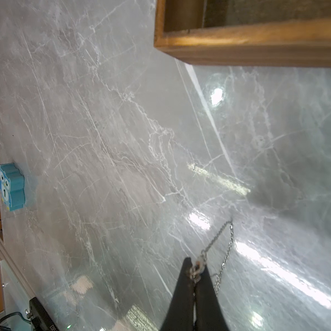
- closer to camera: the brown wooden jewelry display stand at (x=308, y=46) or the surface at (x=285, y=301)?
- the brown wooden jewelry display stand at (x=308, y=46)
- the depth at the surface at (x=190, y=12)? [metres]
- approximately 0.102 m
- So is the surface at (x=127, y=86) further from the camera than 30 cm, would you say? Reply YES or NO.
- NO
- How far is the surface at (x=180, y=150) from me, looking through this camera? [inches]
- approximately 5.6 in
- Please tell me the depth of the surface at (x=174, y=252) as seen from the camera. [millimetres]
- approximately 164 mm
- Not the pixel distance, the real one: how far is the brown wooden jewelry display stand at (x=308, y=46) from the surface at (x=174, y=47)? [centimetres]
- approximately 5.9 cm
